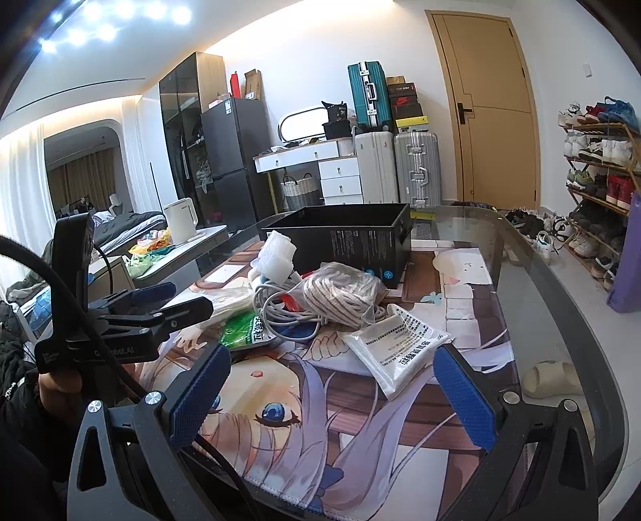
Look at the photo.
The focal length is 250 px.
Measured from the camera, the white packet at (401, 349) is 183 mm away.
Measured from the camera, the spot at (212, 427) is 138 mm away.
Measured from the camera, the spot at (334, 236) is 261 mm away.
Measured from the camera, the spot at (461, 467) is 93 mm away.
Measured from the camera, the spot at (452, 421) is 123 mm away.
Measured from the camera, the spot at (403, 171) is 1619 mm away.
